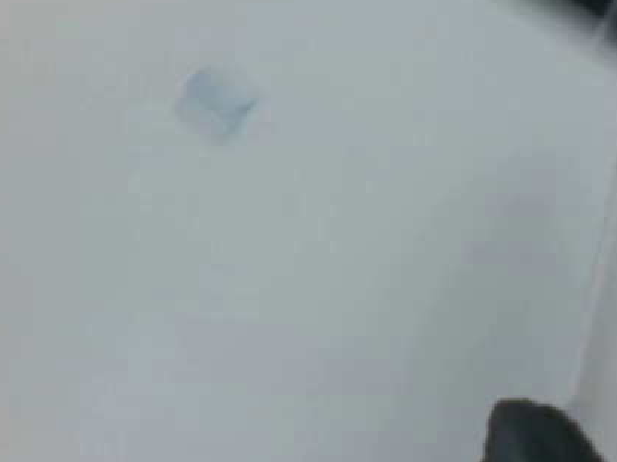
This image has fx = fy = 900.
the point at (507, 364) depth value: 40.2 cm.
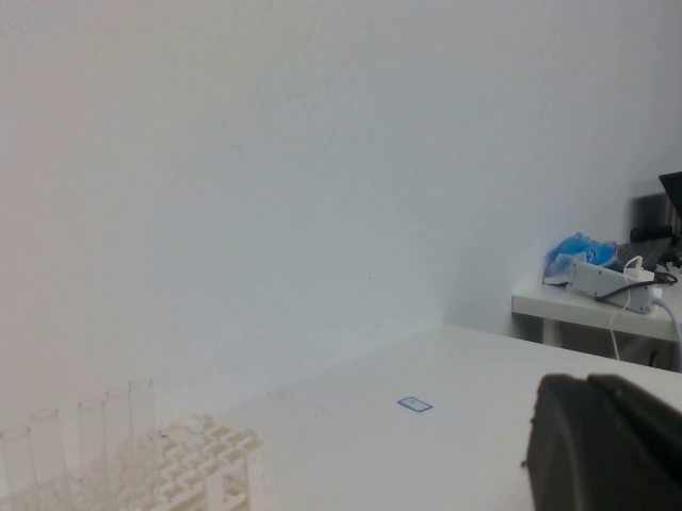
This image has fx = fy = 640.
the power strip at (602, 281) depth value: 80.7 cm.
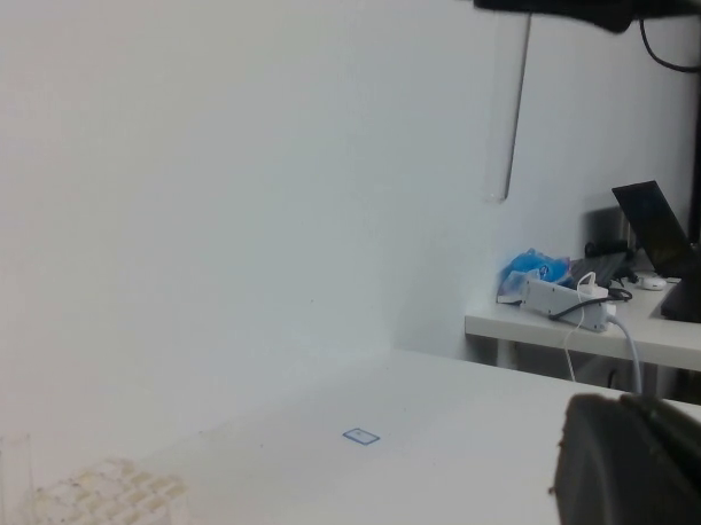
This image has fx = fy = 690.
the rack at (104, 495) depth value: 37.4 cm.
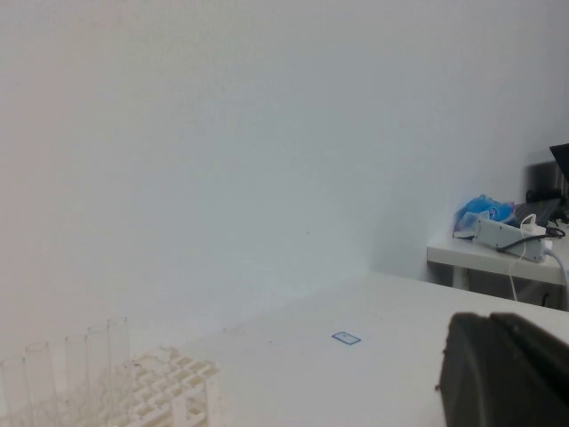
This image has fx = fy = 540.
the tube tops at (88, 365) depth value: 33.8 cm.
